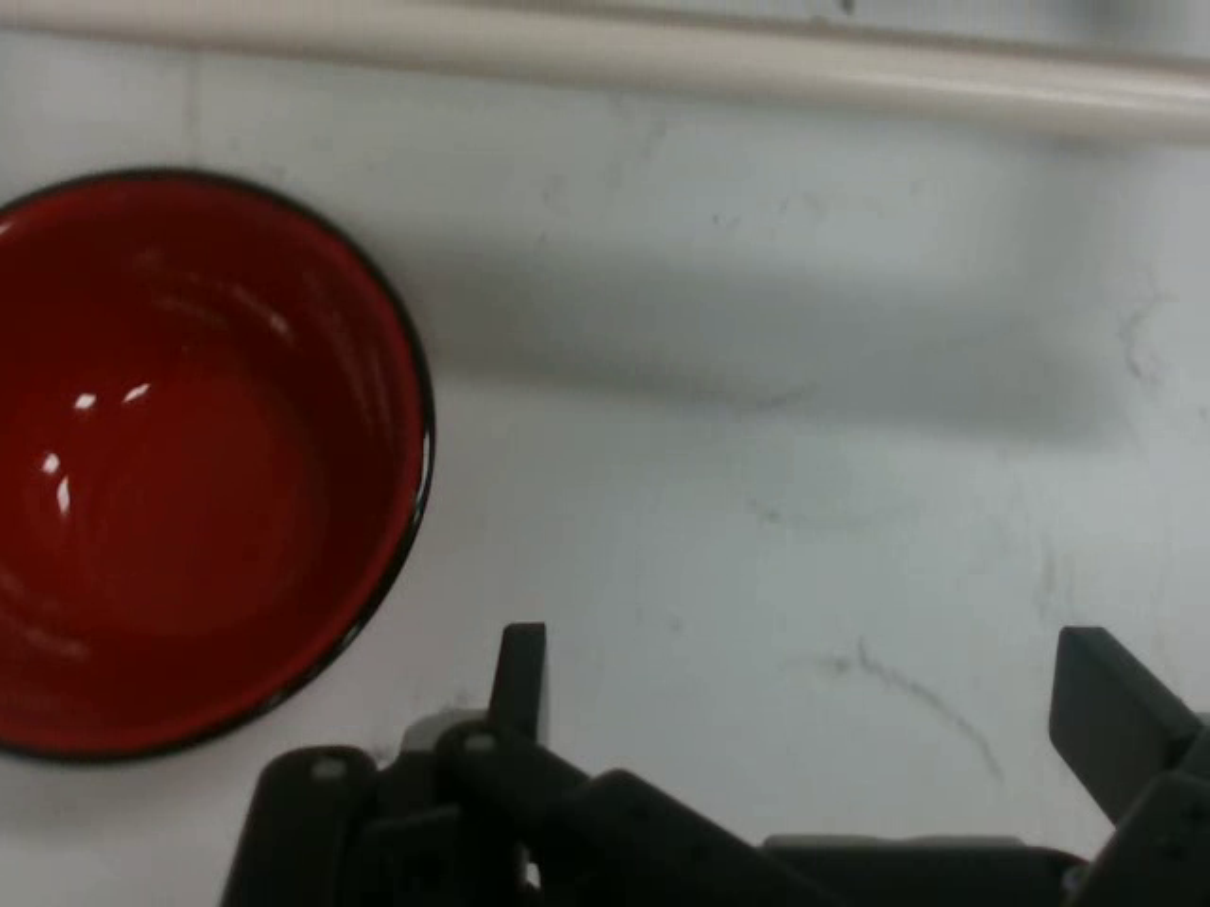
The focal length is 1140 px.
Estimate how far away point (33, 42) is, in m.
0.38
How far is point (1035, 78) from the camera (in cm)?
25.5
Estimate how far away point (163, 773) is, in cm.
32.3
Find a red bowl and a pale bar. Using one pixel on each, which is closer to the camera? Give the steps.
Red bowl: at (180, 463), depth ≈ 34.1 cm
Pale bar: at (757, 65), depth ≈ 25.0 cm
Compare the depths: 25.0 < 34.1
Answer: pale bar
